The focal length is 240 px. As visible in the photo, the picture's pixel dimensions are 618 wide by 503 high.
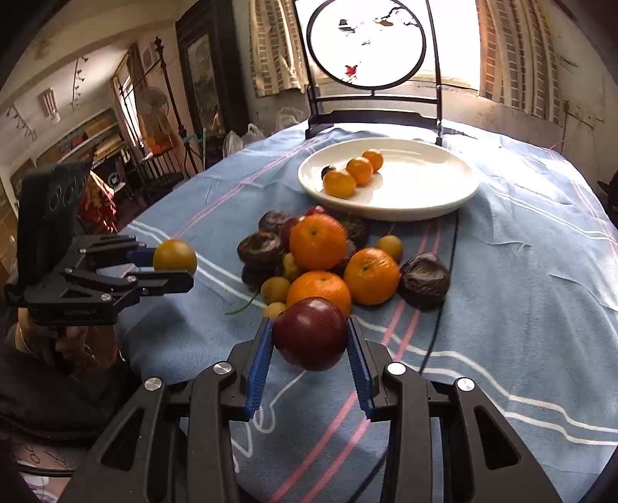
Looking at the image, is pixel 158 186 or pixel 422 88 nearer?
pixel 422 88

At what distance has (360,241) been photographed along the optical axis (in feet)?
0.744

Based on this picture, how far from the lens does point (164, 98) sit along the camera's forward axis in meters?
1.539

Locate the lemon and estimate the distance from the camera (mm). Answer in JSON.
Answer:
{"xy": [175, 256], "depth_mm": 162}

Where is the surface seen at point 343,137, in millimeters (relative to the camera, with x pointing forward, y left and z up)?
(510, -77, 300)

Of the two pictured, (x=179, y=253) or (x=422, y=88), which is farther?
(x=422, y=88)

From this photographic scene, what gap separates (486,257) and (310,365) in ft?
0.644

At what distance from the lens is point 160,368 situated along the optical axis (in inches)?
5.65

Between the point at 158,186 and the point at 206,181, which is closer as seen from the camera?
the point at 206,181

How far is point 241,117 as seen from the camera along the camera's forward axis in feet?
4.727

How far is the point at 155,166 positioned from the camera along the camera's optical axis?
8.551 feet

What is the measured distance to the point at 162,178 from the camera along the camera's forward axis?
2.690 m

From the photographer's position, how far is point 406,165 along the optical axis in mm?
350

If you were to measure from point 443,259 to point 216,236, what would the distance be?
268 millimetres

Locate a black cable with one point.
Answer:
(439,321)

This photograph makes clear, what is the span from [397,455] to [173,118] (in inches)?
101.51

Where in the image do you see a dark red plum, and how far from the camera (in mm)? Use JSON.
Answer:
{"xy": [311, 333], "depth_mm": 106}

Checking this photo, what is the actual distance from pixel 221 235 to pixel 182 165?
98.40 inches

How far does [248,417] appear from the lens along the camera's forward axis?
0.206 feet

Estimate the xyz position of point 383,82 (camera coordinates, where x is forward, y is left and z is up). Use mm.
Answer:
(443, -180, 447)
